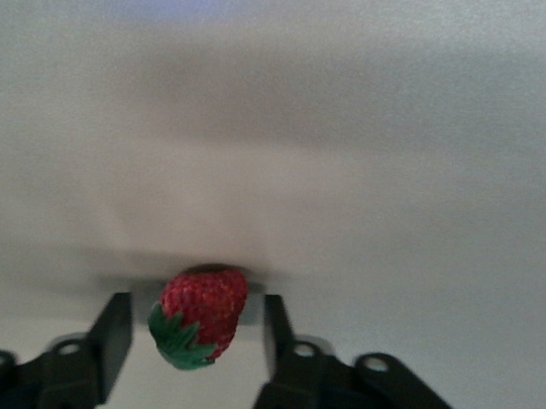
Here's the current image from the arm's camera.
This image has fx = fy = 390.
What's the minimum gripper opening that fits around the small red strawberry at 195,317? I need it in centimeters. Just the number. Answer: 2.9
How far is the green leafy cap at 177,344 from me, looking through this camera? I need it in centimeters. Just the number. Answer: 12.9
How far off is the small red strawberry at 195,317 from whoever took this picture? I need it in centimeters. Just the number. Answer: 12.9
